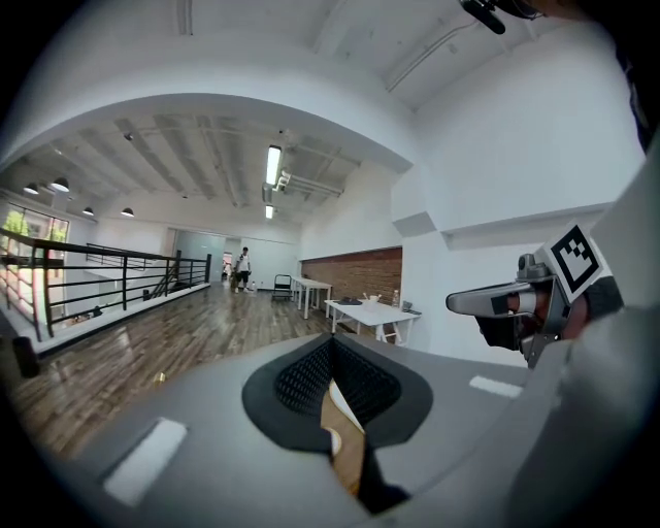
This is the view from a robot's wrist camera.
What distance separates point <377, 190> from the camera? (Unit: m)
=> 2.061 m
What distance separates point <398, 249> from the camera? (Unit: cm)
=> 181.8 cm
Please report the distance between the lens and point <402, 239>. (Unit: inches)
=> 60.5 in
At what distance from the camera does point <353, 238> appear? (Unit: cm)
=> 258.3 cm
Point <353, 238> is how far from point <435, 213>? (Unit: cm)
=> 151.7 cm
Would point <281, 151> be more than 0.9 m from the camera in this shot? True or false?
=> True
